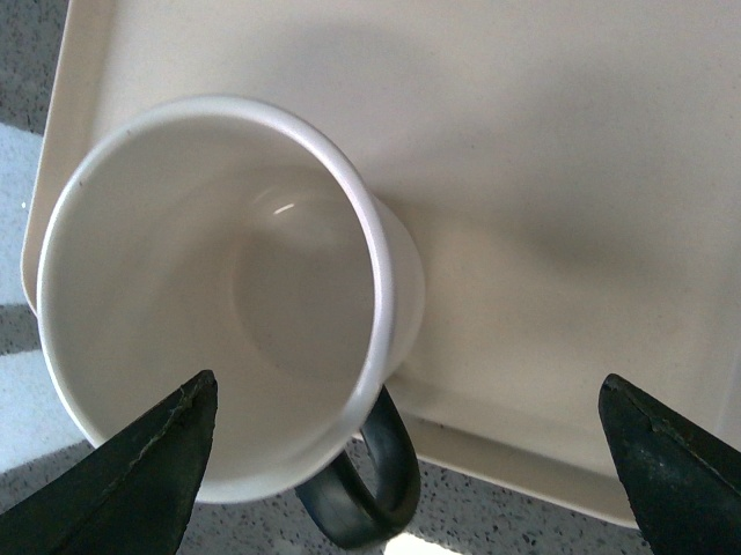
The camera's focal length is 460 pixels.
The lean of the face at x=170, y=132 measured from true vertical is 7 deg.
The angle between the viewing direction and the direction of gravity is 14 deg.
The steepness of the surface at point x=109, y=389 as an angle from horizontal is 77 deg.
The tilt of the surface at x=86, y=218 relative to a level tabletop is 84 deg.
